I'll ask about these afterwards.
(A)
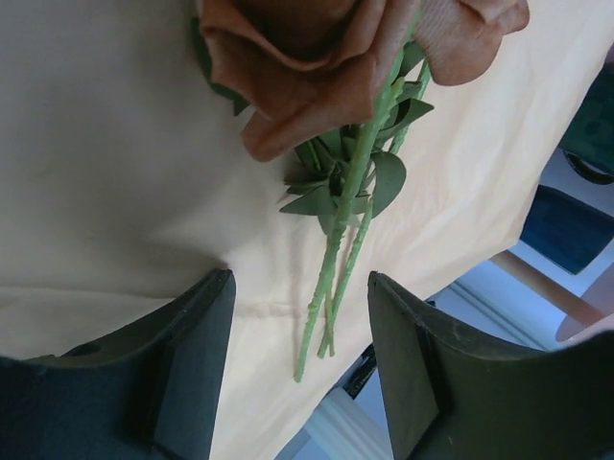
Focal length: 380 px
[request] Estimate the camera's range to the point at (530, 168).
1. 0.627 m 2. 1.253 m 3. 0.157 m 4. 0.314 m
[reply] 4
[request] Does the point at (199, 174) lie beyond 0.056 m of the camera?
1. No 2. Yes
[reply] 2
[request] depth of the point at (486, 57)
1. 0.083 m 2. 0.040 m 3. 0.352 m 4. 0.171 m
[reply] 1
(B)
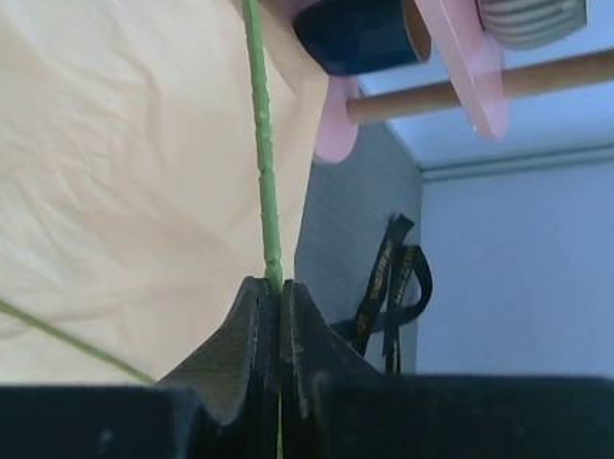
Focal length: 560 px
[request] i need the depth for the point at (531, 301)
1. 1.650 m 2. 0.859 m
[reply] 2
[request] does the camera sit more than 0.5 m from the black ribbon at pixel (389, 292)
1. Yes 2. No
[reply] 1
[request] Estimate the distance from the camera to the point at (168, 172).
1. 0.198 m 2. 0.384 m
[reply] 2
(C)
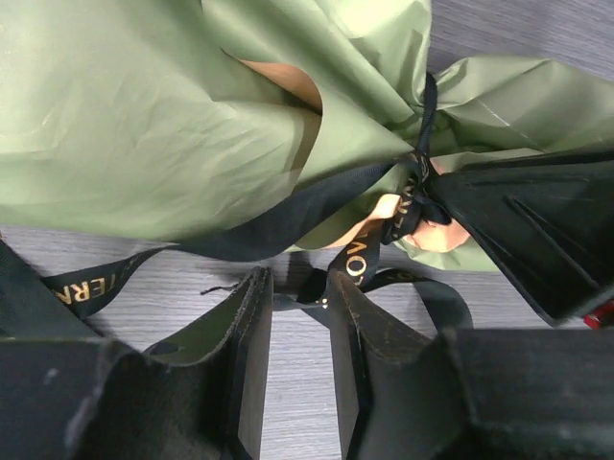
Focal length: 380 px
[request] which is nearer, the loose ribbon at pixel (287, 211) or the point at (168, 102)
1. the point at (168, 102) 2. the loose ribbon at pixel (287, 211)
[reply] 1
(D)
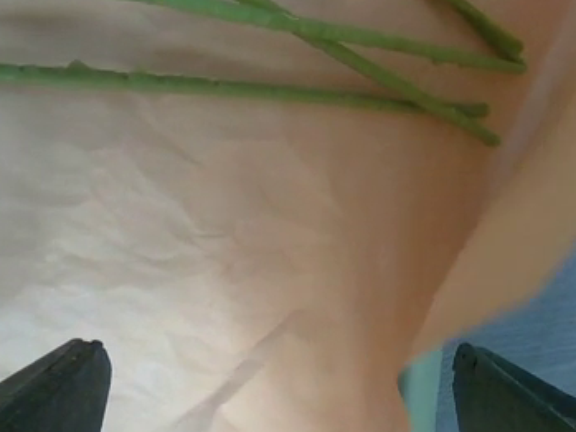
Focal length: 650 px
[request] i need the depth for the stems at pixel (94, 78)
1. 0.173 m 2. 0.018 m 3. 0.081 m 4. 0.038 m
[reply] 1
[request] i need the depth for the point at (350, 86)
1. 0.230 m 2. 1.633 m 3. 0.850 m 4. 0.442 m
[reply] 1
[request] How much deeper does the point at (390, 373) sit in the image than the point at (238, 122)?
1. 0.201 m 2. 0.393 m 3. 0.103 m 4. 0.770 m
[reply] 3
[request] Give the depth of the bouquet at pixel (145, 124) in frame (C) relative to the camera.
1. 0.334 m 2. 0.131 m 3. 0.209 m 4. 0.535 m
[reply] 2
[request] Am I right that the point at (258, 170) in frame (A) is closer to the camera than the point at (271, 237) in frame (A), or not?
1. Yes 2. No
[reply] 1
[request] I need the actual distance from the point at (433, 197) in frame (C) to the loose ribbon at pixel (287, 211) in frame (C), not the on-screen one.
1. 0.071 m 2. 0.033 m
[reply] 1
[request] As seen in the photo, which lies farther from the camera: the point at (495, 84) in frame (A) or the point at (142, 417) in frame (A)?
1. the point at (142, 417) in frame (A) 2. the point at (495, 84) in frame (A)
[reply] 2
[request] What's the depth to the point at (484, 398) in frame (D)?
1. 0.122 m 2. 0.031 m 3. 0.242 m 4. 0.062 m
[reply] 1
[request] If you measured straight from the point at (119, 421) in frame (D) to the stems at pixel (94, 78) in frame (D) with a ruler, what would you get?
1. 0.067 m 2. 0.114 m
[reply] 2
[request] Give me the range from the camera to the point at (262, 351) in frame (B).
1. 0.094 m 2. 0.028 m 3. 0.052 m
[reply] 1
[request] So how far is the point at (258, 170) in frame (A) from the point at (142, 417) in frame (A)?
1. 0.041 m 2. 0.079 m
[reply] 2
